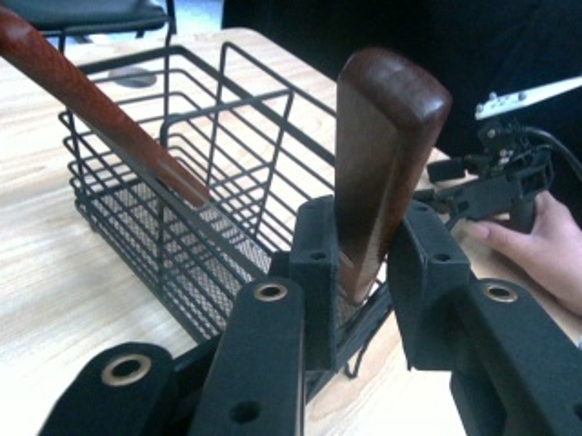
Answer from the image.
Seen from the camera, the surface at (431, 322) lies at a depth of 0.076 metres.
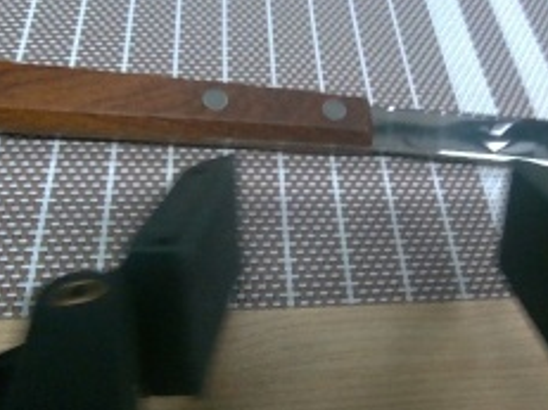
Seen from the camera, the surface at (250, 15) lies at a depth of 0.149 metres.
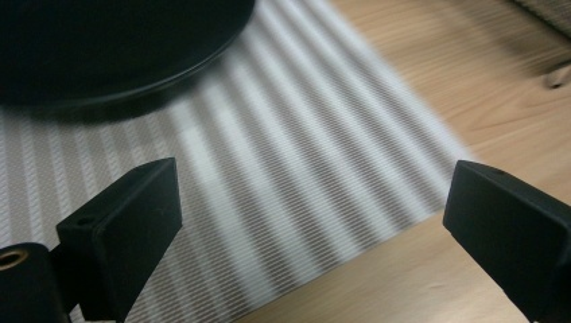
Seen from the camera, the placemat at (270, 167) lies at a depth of 0.162 metres.
